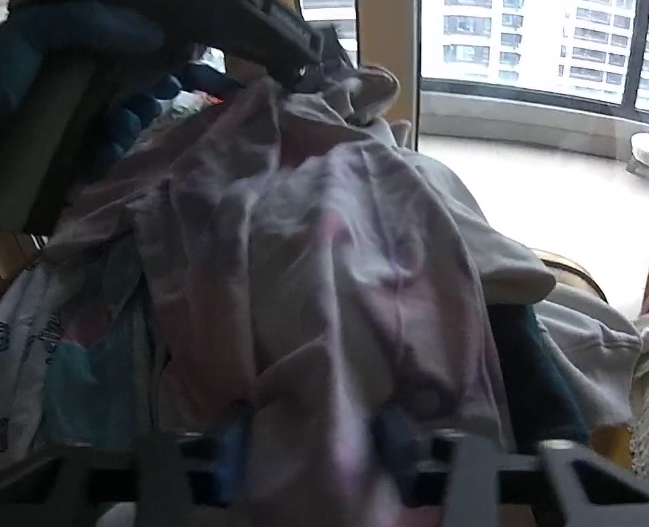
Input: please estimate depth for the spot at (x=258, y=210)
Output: About 202 millimetres
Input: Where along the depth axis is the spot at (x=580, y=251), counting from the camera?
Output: About 1442 millimetres
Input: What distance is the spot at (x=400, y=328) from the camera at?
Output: About 162 millimetres
